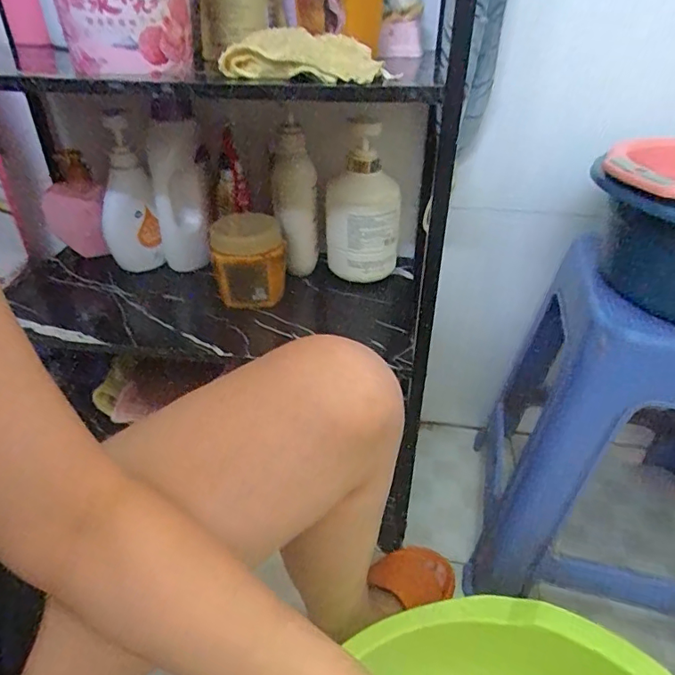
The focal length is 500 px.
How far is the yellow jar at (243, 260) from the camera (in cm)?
65.5
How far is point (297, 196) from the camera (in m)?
0.67
